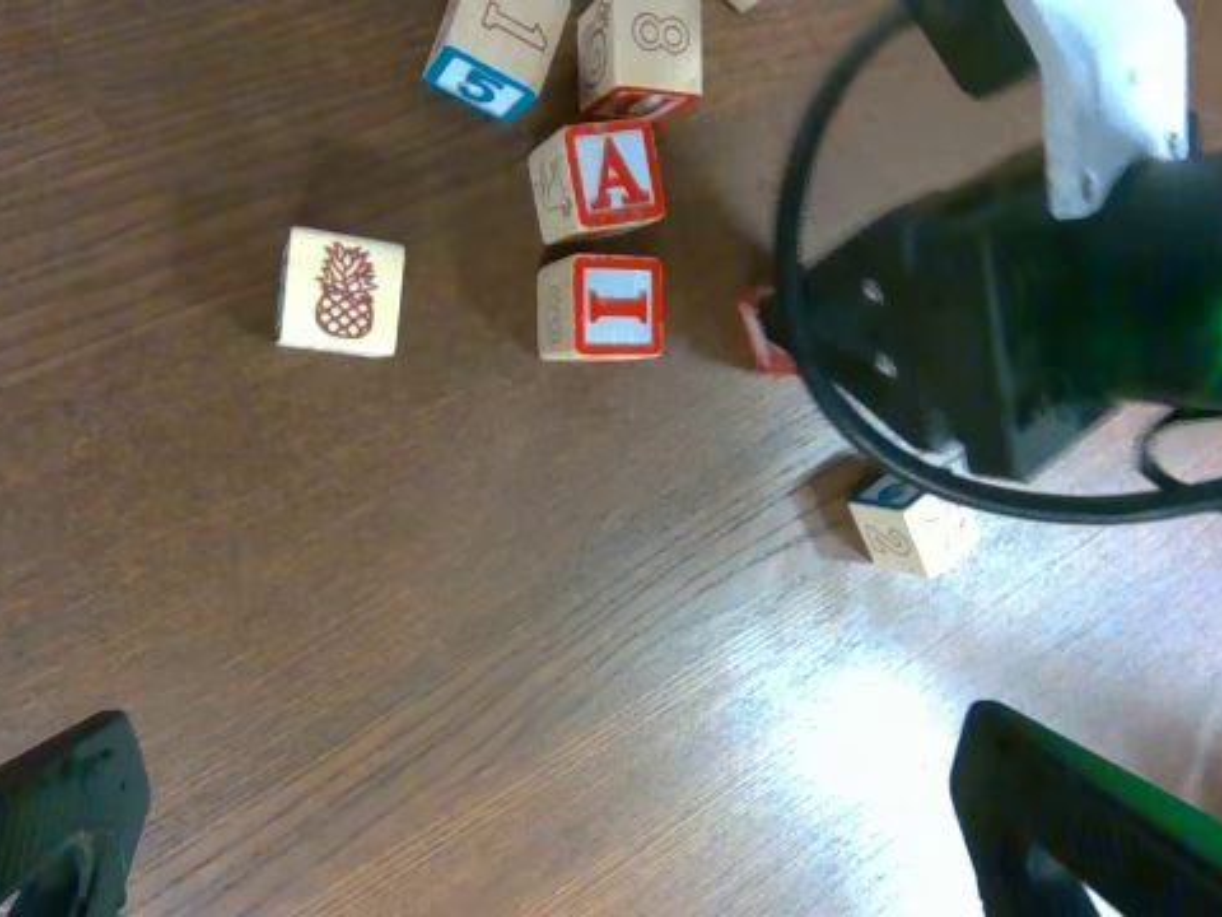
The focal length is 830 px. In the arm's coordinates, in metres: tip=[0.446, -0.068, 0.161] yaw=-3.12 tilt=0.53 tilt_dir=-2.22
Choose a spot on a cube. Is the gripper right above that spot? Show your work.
Cube: pixel (339, 268)
Where the gripper would land: (361, 542)
Offset right in the picture ≈ -0.009 m
Offset up in the picture ≈ 0.078 m
Picture right, in the arm's axes = (cos(yaw), sin(yaw)) = (cos(-3.12), sin(-3.12)) = (-1.000, -0.022)
Picture up, in the arm's axes = (-sin(yaw), cos(yaw)) = (0.022, -1.000)
Move = offset right * picture right + offset up * picture up = -0.009 * (-1.000, -0.022) + 0.078 * (0.022, -1.000) = (0.011, -0.078) m
New position = tip + move = (0.446, -0.068) + (0.011, -0.078) = (0.457, -0.146) m
Length of the move = sqrt(0.011^2 + (-0.078)^2) = 0.079 m
Lined up (within 0.02 m)? 0.079 >= 0.02, so no
